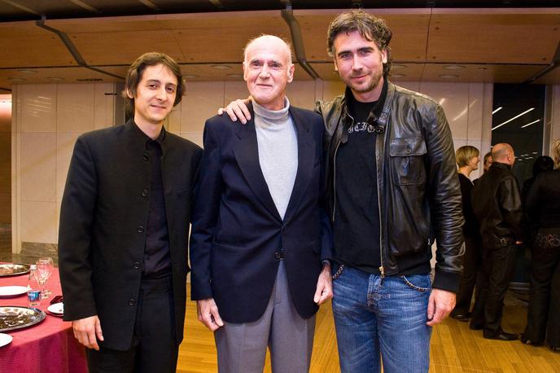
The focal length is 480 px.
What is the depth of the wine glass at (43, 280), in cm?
249.0
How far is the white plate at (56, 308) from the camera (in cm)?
230.3
